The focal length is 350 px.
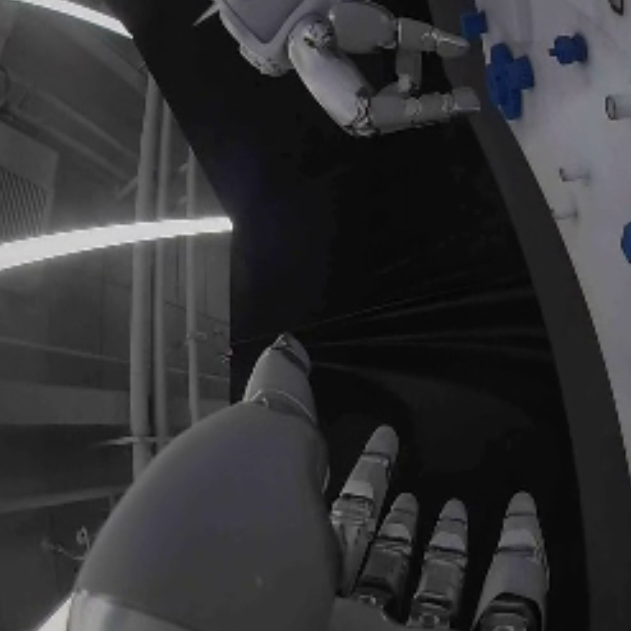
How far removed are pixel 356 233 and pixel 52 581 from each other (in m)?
2.729

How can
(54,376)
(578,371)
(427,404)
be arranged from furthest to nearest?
1. (54,376)
2. (427,404)
3. (578,371)

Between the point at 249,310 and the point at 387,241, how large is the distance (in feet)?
2.098

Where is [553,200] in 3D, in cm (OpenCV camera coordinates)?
(19.4, -8.2, 24.6)

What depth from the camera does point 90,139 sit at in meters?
2.526

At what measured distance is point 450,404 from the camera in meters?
0.853

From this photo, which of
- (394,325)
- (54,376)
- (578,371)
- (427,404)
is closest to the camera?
(578,371)

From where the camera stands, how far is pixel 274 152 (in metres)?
1.544

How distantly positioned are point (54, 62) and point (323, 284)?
9.524ft

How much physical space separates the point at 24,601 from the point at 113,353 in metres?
1.641

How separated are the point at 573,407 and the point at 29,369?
261.8 centimetres

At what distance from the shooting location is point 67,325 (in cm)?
205.2

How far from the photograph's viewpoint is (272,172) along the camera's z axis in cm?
159.2

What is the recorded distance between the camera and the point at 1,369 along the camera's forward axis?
161.4 centimetres

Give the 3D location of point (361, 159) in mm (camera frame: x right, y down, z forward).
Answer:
(202, -547, 1468)

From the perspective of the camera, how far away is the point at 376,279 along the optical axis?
1.258 metres

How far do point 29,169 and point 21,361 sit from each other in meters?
1.165

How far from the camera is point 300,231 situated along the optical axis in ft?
4.989

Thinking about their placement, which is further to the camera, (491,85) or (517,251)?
(517,251)

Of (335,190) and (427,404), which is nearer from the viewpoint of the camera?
(427,404)

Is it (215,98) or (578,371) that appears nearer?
(578,371)

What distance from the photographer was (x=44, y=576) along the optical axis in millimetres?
1661

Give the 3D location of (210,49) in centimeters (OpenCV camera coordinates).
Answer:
(-42.9, -95.1, 133.9)
